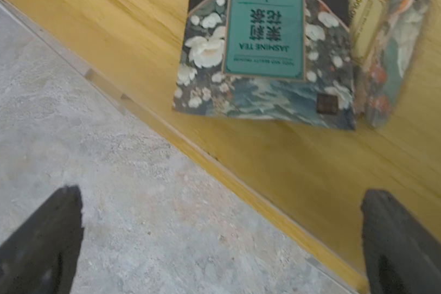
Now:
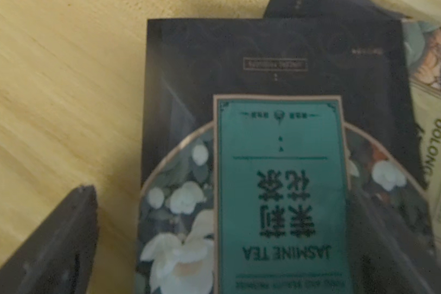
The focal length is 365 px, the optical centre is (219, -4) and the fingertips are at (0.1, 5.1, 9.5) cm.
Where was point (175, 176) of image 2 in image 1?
[206, 10]
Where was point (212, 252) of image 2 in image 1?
[223, 45]
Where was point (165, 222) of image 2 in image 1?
[199, 31]
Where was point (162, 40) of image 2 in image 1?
out of view
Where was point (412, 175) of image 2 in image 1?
[342, 20]
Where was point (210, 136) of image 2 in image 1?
out of view
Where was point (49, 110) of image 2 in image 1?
out of view
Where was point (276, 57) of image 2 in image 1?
out of view
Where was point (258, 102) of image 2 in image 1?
out of view
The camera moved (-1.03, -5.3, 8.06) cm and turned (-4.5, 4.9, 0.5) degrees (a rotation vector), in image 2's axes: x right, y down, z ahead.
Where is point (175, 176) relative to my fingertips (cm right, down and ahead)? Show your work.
Match in image 1: (206, 10)
Lens distortion: small
With the camera's turn undone = (206, 10) rotated by (4.5, -4.9, -0.5) degrees = (175, -18)
Disparity in y = -18 - 176 = -194 px
Pixels from centre = -18 - (-4) = -14 px
Depth = (focal length * move down - pixels from centre * move ahead) / disparity = (365 * (-5.3) - (-14) * 8.06) / (-194) = (-1934.5 - (-112.84)) / (-194) = -1821.66 / (-194) = 9.4 cm
Right of the camera ~ -1.1 cm
Down from the camera ~ 4.3 cm
Offset = (right, down, depth) - fingertips = (-1.1, 4.3, 9.4) - (0.1, 5.1, 9.5) = (-1.2, -0.8, -0.1) cm
Would closing now pinch that exact spot? yes
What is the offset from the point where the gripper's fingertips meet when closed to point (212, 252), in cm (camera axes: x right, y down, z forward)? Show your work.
Match in image 1: (223, 45)
Lens distortion: small
With the camera's turn undone = (223, 45) rotated by (4.5, -4.9, -0.5) degrees = (192, 16)
Disparity in y = 16 - 252 = -236 px
Pixels from centre = 16 - (-4) = 20 px
Depth = (focal length * move down - pixels from centre * move ahead) / disparity = (365 * (-5.3) - 20 * 8.06) / (-236) = (-1934.5 - 161.2) / (-236) = -2095.7 / (-236) = 8.9 cm
Right of the camera ~ -0.2 cm
Down from the camera ~ 5.8 cm
Offset = (right, down, depth) - fingertips = (-0.2, 5.8, 8.9) - (0.1, 5.1, 9.5) = (-0.3, 0.7, -0.6) cm
Would closing now pinch that exact spot? yes
